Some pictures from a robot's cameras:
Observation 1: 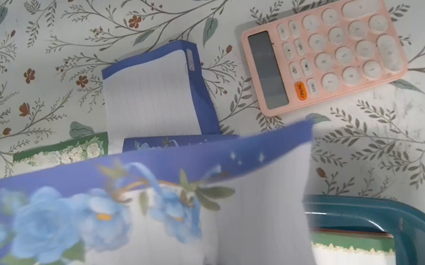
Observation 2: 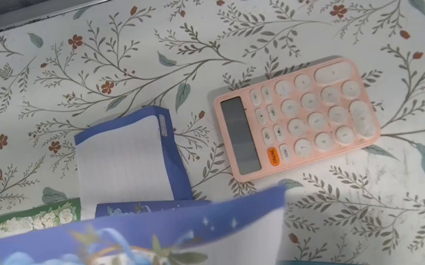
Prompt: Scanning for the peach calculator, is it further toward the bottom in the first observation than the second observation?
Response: No.

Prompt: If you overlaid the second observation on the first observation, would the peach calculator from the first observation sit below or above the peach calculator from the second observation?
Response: Above.

